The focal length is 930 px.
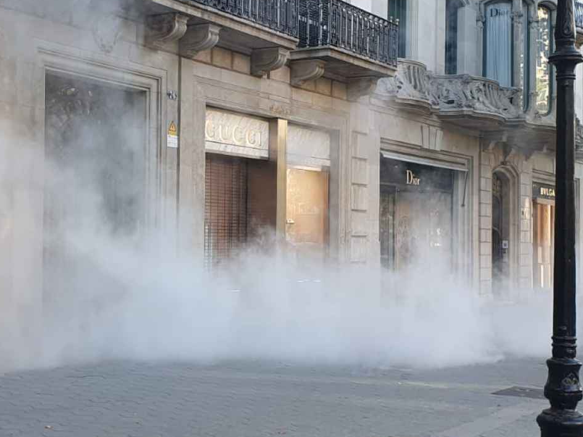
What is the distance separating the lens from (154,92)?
1239 centimetres

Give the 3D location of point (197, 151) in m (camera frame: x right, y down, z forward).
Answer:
(-1.33, -0.96, 13.15)

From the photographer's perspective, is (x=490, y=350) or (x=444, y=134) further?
(x=444, y=134)

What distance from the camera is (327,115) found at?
16.1 metres

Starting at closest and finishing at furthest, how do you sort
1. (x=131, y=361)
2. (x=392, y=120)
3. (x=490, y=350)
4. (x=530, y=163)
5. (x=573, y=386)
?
(x=573, y=386) < (x=131, y=361) < (x=490, y=350) < (x=392, y=120) < (x=530, y=163)

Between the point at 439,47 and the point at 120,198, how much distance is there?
10.3 meters

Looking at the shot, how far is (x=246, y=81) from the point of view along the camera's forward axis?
14.1 m

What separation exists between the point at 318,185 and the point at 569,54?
11529 mm

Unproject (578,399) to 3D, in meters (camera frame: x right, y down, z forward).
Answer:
(1.45, 0.92, 4.74)

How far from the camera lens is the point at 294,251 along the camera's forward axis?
1558 cm

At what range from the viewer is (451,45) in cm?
2096

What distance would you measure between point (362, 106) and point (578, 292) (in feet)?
50.2

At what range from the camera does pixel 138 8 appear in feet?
38.1

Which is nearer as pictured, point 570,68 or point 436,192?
point 570,68

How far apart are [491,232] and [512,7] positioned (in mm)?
5380

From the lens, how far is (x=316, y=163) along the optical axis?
636 inches

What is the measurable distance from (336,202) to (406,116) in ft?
10.6

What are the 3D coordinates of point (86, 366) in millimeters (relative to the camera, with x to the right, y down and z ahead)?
(-2121, 1532, 9571)

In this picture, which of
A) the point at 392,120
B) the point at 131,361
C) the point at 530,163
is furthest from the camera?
the point at 530,163

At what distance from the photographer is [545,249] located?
25801mm

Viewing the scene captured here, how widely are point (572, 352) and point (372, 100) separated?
12891 millimetres

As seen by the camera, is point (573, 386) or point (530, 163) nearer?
point (573, 386)

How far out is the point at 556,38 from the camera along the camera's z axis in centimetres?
503
